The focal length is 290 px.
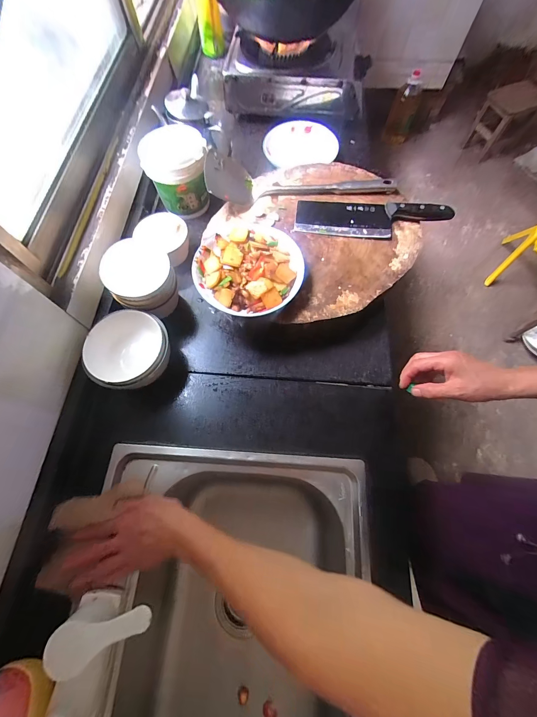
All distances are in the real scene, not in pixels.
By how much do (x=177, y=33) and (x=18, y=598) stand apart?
4.154 ft

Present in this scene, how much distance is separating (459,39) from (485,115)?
44.3 centimetres

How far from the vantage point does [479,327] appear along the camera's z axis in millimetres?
1302

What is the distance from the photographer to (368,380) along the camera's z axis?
1.728 feet

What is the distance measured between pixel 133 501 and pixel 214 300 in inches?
13.10

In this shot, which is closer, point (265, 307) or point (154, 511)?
point (154, 511)

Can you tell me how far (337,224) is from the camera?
562mm

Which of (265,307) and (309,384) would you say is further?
(309,384)

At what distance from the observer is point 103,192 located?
54.4cm

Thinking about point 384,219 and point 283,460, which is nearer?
point 283,460

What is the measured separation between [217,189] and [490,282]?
1447mm

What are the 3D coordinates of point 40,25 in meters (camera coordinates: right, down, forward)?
(-0.446, -0.648, 0.558)

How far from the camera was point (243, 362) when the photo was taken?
21.22 inches

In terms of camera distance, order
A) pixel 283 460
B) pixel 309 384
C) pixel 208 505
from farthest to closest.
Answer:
pixel 208 505
pixel 309 384
pixel 283 460

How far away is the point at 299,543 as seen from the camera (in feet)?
1.862

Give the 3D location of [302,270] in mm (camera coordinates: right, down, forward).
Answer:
(59, -152, 497)

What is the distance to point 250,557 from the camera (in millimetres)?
319

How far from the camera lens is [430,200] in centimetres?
166.2

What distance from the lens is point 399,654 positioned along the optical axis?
19.2 centimetres

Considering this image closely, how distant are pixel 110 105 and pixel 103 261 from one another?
401mm

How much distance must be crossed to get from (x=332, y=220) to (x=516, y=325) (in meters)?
1.190

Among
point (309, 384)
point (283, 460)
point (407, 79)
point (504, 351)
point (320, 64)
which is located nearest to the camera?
point (283, 460)

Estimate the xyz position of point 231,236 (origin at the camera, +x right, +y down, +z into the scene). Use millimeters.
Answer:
(-66, -221, 516)
